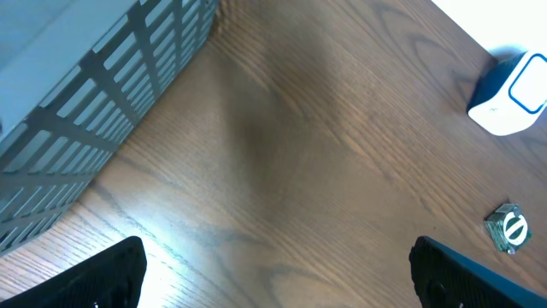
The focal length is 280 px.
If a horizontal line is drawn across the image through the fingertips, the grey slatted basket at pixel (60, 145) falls above it.
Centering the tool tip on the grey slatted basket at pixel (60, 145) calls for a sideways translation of 145 millimeters left.
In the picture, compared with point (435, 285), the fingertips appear higher.
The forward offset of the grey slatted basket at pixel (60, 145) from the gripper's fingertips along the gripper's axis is 98 millimeters.
